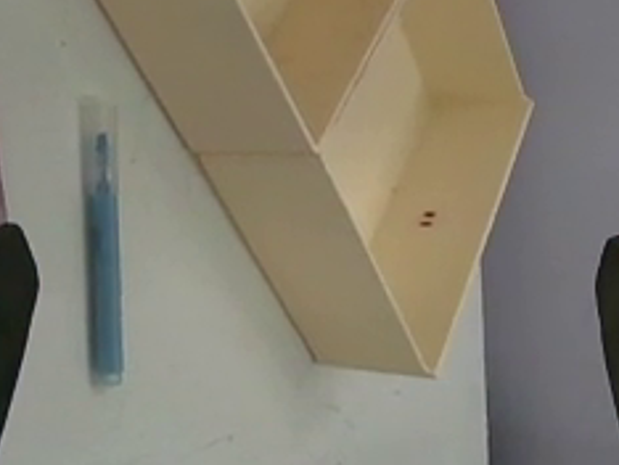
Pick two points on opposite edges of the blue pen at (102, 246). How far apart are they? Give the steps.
True size ≈ 12.0 cm
Opposite edges: (98, 101), (107, 383)
Size in the image = √((107 - 98)² + (383 - 101)²) = 282 px
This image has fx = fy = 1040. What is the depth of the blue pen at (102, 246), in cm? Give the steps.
Depth = focal length · true size / size in the image = 1040 · 12.0 / 282 = 44.3 cm
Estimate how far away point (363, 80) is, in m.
0.645
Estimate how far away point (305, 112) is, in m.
0.483
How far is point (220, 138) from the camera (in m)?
0.479
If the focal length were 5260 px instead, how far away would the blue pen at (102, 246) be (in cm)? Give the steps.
Depth = focal length · true size / size in the image = 5260 · 12.0 / 282 = 223.8 cm
